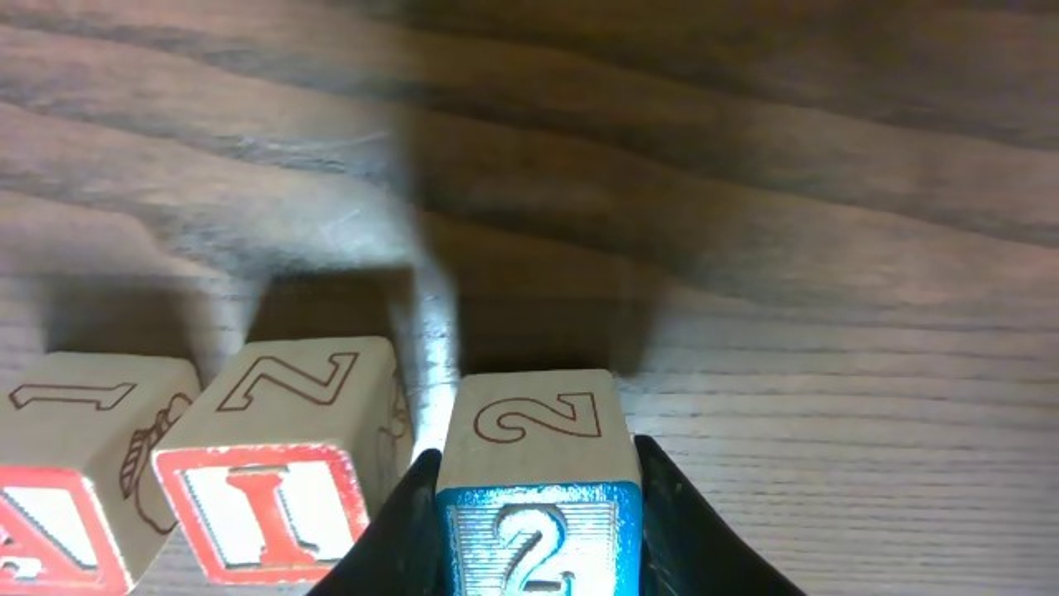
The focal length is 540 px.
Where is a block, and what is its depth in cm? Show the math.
Location: (538, 477)
Opposite edges: (437, 483), (639, 483)
Size in the image = 639 - 437 = 202 px
Physical size: about 2.9 cm
Depth = focal length * physical size / size in the image = 540 * 2.9 / 202 = 7.8 cm
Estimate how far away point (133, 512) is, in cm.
8.7
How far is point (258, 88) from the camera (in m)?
0.083
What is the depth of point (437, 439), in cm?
11.4
